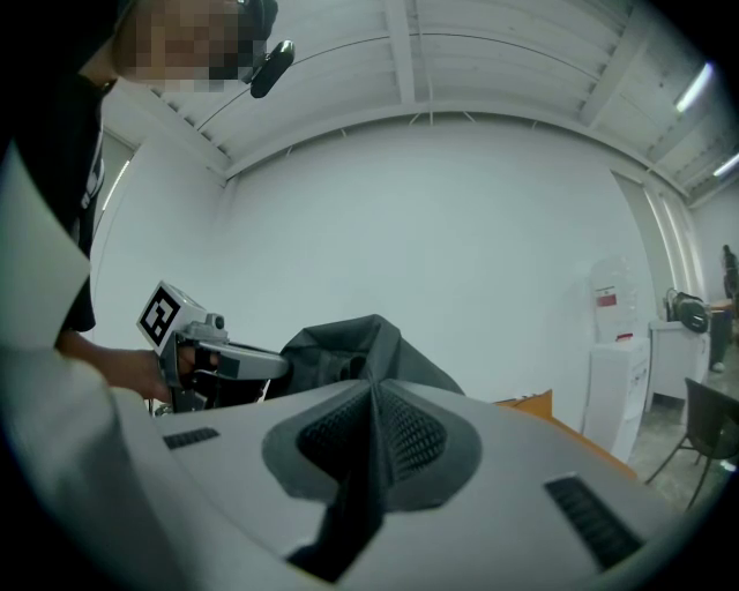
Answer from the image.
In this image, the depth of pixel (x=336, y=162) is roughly 45.4 in.
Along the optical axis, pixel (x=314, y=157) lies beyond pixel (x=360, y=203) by 6.8 in.
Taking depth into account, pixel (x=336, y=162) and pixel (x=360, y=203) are 19.9 in apart.
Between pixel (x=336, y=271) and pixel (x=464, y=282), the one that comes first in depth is pixel (x=464, y=282).
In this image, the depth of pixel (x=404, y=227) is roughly 37.8 in.
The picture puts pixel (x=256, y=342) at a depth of 40.9 in.
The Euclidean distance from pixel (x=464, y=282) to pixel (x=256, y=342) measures 53.0 in.
